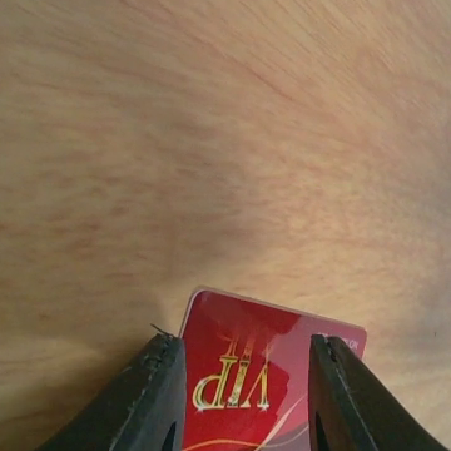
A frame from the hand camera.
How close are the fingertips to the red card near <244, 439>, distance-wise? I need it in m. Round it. The red card near <244, 439> sits 0.04 m from the gripper's fingertips.
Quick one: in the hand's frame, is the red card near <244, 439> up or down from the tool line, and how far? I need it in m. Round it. The gripper's vertical error to the red card near <244, 439>, expressed in its own frame, is 0.03 m down.
